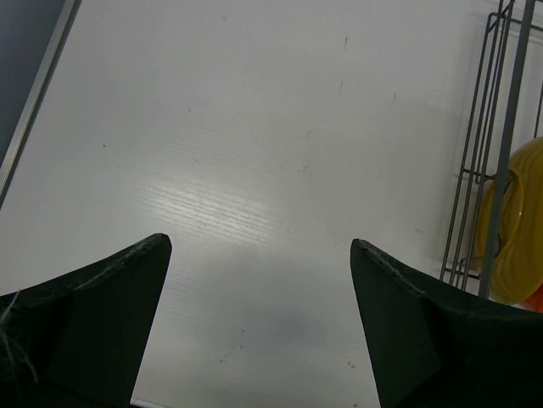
Question: What's the spacing between the jaw tips and the dish rack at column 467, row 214? Answer in centimetres. Round it. Format: JSON
Answer: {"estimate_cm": 31}

Question: distance left right from fingers to the yellow plate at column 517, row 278? Answer in centimetres. Round it. Format: JSON Count right as positive.
Answer: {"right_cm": 20}

Question: How far ahead of the fingertips is the yellow plate, measured along the gripper's pointing direction? Answer in centimetres. Round it. Format: JSON
Answer: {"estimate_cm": 4}

